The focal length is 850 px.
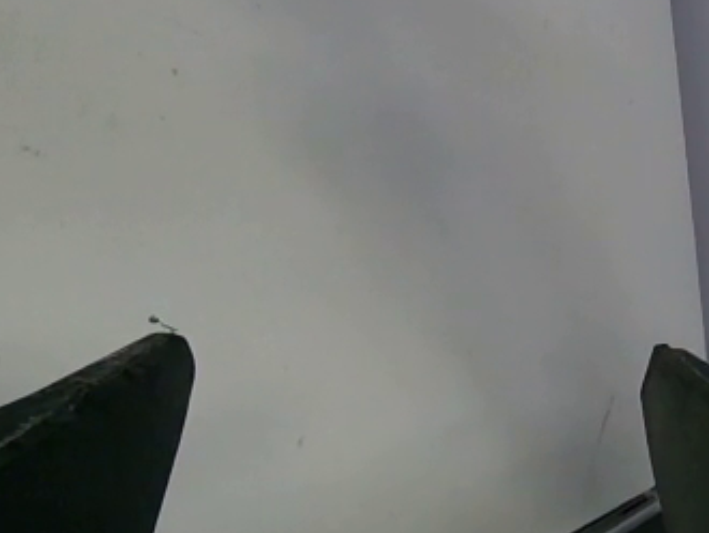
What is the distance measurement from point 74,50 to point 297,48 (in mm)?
123

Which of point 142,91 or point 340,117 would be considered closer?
point 142,91

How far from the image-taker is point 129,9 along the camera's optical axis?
1.191ft

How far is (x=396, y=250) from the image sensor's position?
474 millimetres

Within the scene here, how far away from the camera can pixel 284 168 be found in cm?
41.8

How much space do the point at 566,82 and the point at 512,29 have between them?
7.9 cm

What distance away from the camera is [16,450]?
0.319ft

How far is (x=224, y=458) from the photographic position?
37.6 cm

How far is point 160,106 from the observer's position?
1.214ft

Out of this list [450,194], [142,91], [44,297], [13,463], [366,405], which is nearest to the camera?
[13,463]

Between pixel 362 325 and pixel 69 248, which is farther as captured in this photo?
pixel 362 325

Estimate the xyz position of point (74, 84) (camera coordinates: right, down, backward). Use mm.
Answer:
(-108, -71, -341)

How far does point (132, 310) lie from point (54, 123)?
0.078 m

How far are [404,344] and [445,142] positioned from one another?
0.131m

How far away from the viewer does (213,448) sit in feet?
1.219

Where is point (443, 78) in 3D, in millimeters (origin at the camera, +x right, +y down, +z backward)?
(56, -117, -523)

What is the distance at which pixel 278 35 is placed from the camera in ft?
1.388

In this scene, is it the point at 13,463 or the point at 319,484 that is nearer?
the point at 13,463

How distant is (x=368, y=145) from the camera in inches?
18.33

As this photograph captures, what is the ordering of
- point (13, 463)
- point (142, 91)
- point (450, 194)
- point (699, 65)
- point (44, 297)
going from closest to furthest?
point (13, 463) < point (44, 297) < point (142, 91) < point (450, 194) < point (699, 65)

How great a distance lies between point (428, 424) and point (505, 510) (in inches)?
3.81

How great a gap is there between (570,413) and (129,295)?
1.189 ft

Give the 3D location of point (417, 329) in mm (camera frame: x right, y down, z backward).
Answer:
(37, 36, -481)
